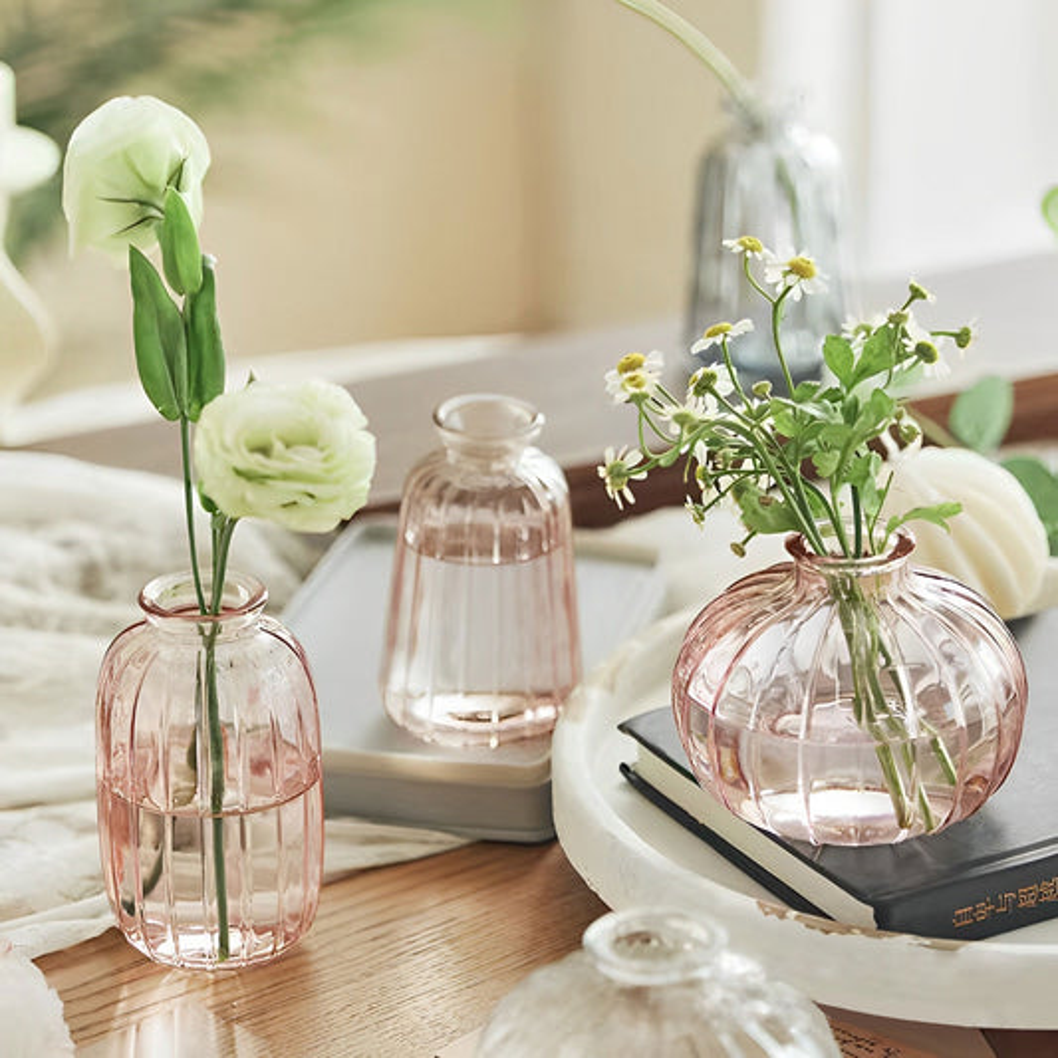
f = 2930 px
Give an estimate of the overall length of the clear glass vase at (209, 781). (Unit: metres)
Maybe 0.119 metres.
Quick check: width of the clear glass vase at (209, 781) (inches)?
2.6 inches
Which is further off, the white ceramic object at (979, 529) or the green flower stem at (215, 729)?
My answer is the white ceramic object.
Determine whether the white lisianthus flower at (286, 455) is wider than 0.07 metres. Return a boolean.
False
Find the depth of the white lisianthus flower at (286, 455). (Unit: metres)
I'd estimate 0.796 metres.
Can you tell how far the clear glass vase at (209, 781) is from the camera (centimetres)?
Depth: 87.8 centimetres.
